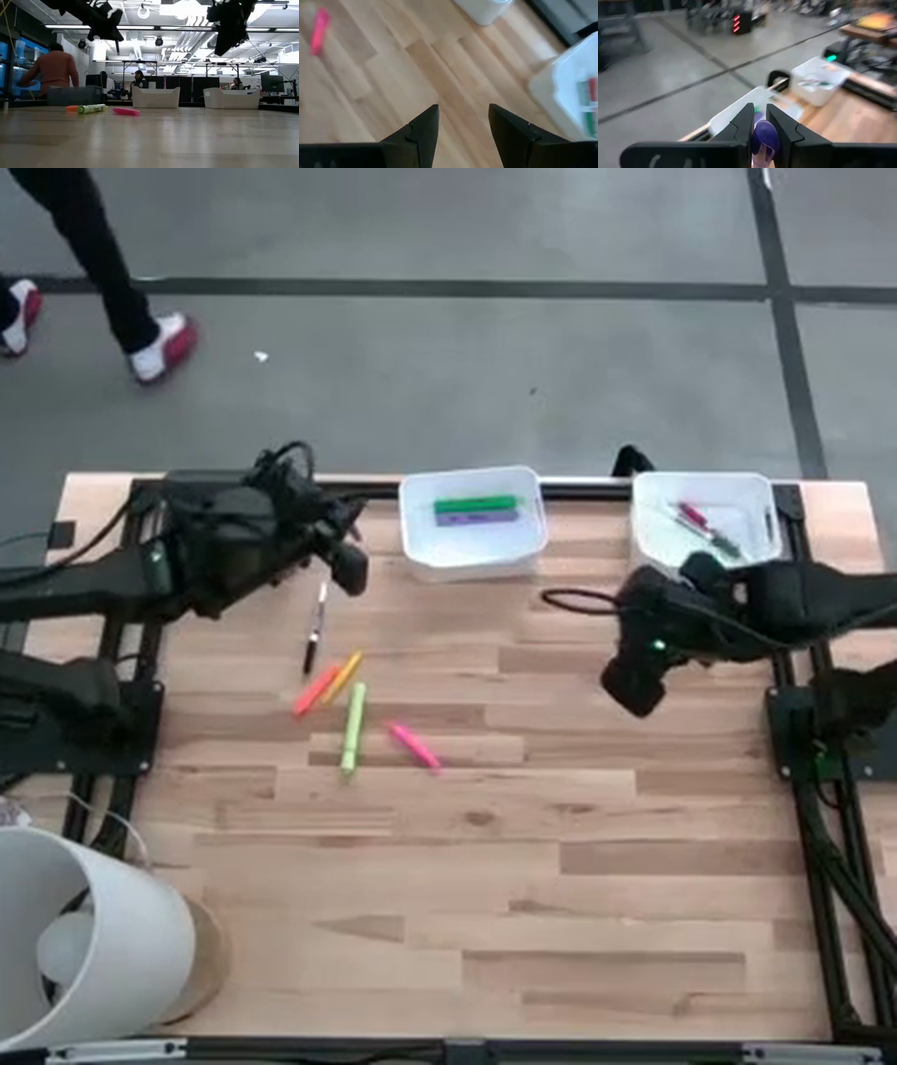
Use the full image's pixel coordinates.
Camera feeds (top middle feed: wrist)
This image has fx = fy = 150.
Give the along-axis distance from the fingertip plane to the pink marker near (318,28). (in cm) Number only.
18.5

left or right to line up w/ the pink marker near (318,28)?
left

